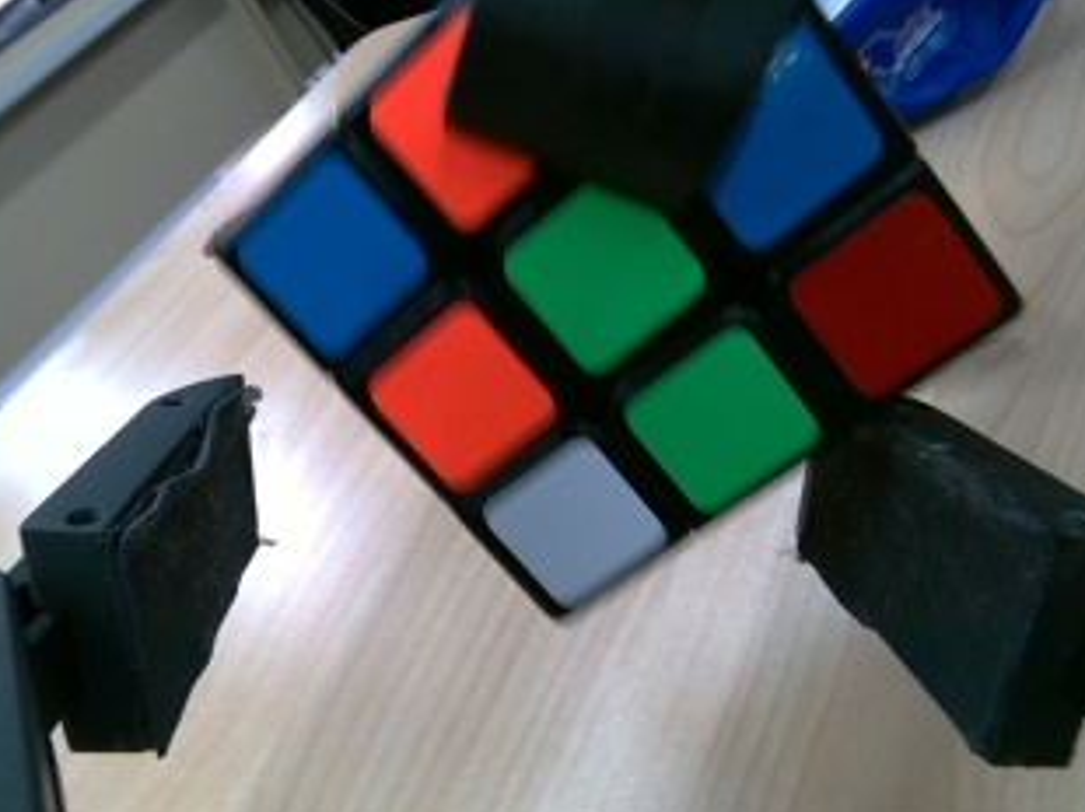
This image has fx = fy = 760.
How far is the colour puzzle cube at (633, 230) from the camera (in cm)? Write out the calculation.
Real size ≈ 5.4 cm
Edges: (371, 419), (857, 70)
Size in pixels = √((857 - 371)² + (419 - 70)²) = 598 px
Distance = focal length × real size / size in pixels = 760 × 5.4 / 598 = 6.9 cm
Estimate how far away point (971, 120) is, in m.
0.23
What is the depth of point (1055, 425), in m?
0.16
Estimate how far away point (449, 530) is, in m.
0.22
